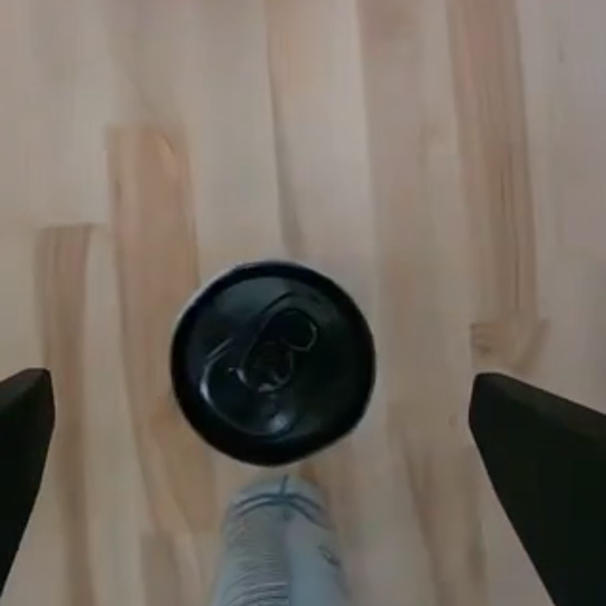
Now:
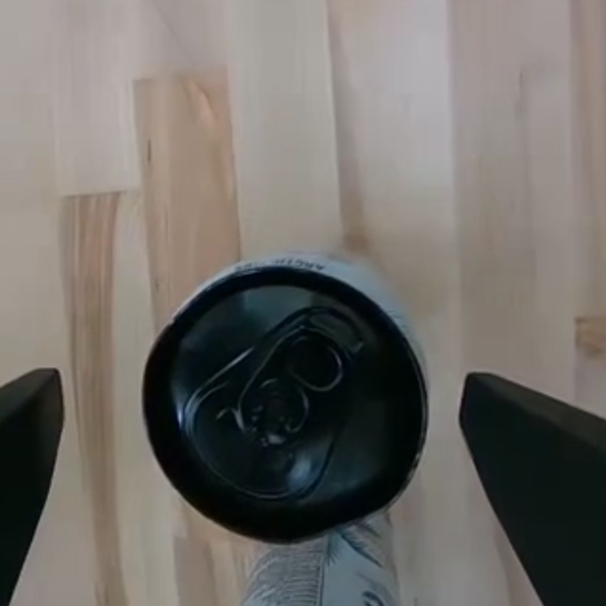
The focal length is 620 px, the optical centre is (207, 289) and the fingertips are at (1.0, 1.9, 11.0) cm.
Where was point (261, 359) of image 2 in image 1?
[257, 329]
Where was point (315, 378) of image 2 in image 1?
[297, 341]
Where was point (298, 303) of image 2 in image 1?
[283, 289]
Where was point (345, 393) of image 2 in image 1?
[318, 352]
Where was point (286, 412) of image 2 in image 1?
[276, 367]
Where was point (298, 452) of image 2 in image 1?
[287, 399]
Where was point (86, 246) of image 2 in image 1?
[60, 271]
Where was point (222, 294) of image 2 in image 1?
[227, 283]
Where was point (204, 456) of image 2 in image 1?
[214, 404]
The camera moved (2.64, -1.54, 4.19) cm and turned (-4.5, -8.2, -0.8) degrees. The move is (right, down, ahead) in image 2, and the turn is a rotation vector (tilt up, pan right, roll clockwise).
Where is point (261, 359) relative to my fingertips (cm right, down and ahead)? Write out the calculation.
Match in image 1: (257, 329)
Lens distortion: small
Corrected for the turn = (257, 329) rotated by (4.5, 8.2, 0.8) degrees = (348, 282)
Parallax in x = 348 - 261 = 87 px
Pixels from centre = 348 - 207 = 141 px
Depth = (focal length * move right - pixels from centre * move ahead) / parallax = (620 * 2.64 - 141 * 4.19) / 87 = (1636.8 - 590.79) / 87 = 1046.01 / 87 = 12.0 cm
Right of the camera = (x - centre x) * depth / focal length = (261 - 207) * 12.0 / 620 = 1.0 cm
Down from the camera = (y - centre y) * depth / focal length = (359 - 289) * 12.0 / 620 = 1.4 cm
From the fingertips = (right, down, depth) - fingertips = (1.0, 1.4, 12.0) - (1.0, 1.9, 11.0) = (0.0, -0.5, 1.0) cm
Is that point where the fingertips would close? maybe
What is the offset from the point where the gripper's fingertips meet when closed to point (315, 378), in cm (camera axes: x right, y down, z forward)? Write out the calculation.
Match in image 1: (297, 341)
Lens distortion: small
Corrected for the turn = (297, 341) rotated by (4.5, 8.2, 0.8) degrees = (389, 295)
Parallax in y = 295 - 378 = -83 px
Pixels from centre = 295 - 289 = 6 px
Depth = (focal length * move down - pixels from centre * move ahead) / parallax = (620 * (-1.54) - 6 * 4.19) / (-83) = (-954.8 - 25.14) / (-83) = -979.94 / (-83) = 11.8 cm
Right of the camera = (x - centre x) * depth / focal length = (315 - 207) * 11.8 / 620 = 2.1 cm
Down from the camera = (y - centre y) * depth / focal length = (378 - 289) * 11.8 / 620 = 1.7 cm
From the fingertips = (right, down, depth) - fingertips = (2.1, 1.7, 11.8) - (1.0, 1.9, 11.0) = (1.1, -0.2, 0.8) cm
Is that point where the fingertips would close? maybe
